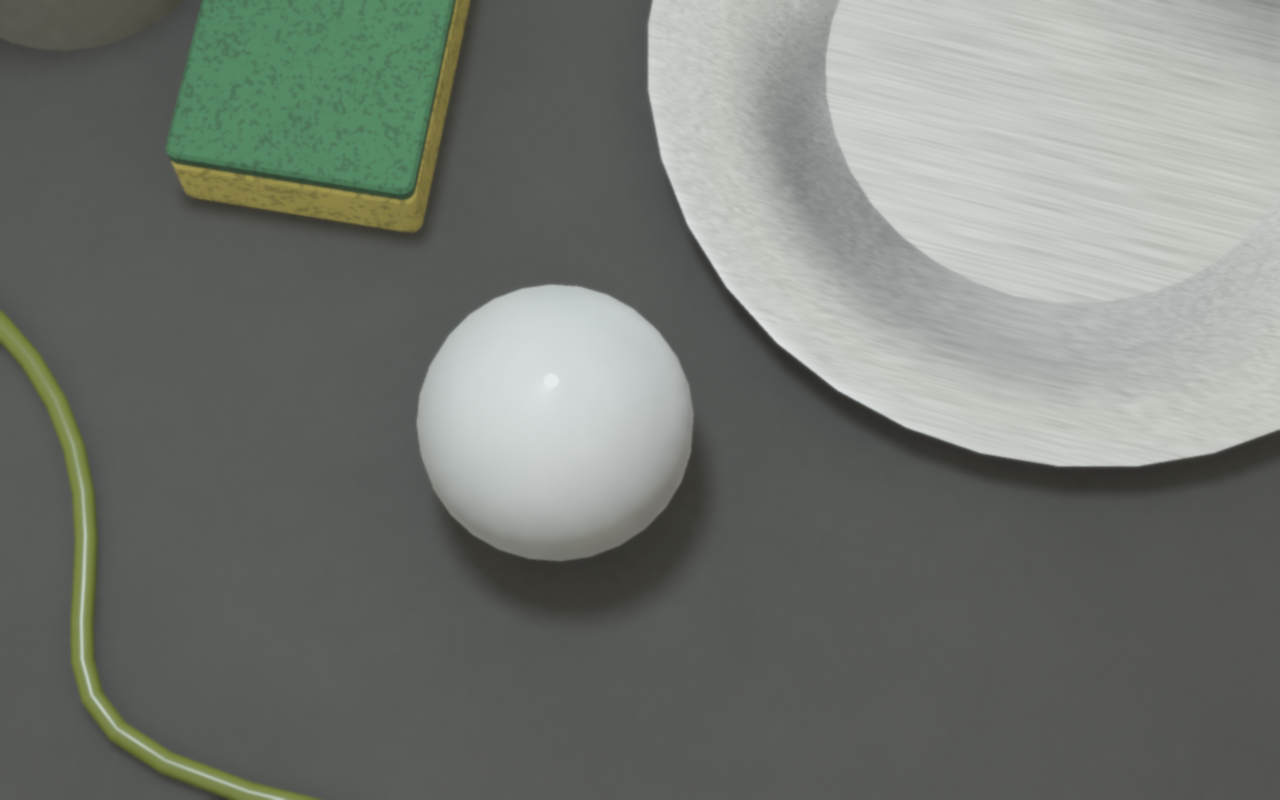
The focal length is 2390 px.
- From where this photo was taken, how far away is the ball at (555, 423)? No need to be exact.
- ~546 mm
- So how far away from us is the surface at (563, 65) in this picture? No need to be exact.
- ~644 mm
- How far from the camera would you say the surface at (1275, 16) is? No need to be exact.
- ~645 mm
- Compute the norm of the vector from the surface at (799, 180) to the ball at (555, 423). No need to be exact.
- ~118 mm
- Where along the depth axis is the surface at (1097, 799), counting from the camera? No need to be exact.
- ~586 mm
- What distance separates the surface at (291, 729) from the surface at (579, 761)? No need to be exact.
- ~72 mm
